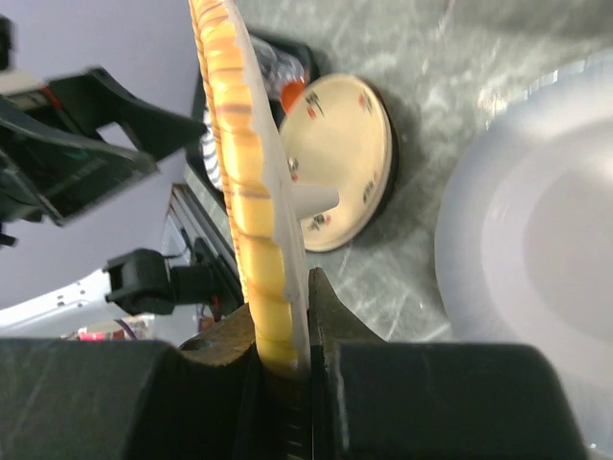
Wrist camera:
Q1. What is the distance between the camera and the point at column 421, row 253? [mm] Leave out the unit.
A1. 294

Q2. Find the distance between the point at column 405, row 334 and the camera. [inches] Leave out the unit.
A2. 12.0

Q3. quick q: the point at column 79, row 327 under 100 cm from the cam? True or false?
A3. true

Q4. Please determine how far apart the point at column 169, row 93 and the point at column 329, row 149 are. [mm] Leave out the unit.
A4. 485

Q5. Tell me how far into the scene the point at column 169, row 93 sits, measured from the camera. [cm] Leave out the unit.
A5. 70.2

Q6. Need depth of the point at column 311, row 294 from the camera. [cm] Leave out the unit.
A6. 11.0

